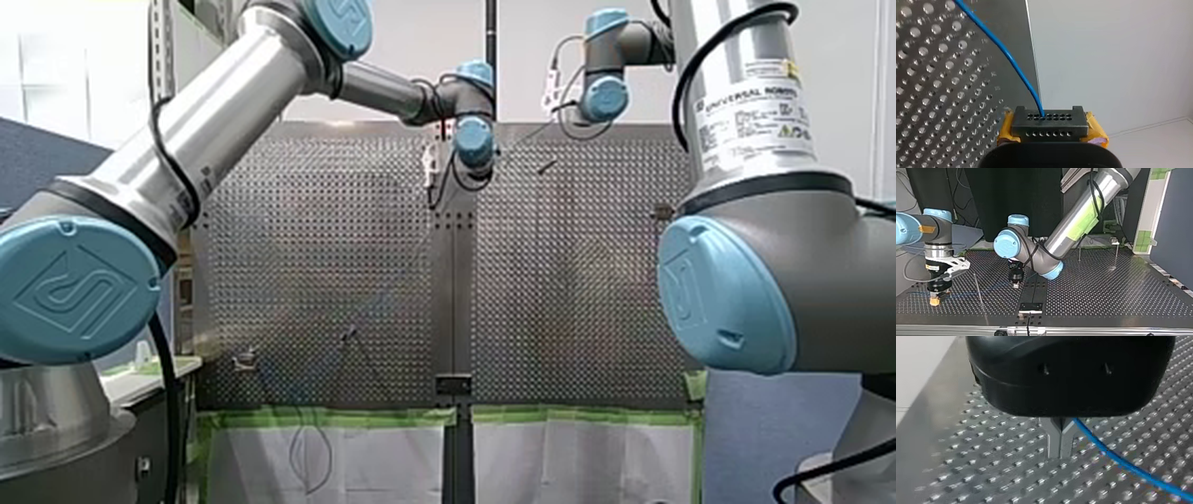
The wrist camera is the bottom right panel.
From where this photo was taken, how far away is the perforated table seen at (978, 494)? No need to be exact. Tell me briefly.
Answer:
The perforated table seen at (978, 494) has a depth from the camera of 0.22 meters.
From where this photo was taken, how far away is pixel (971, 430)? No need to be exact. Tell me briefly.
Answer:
Pixel (971, 430) has a depth from the camera of 0.28 meters.
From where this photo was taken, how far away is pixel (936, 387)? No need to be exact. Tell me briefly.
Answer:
Pixel (936, 387) has a depth from the camera of 0.35 meters.
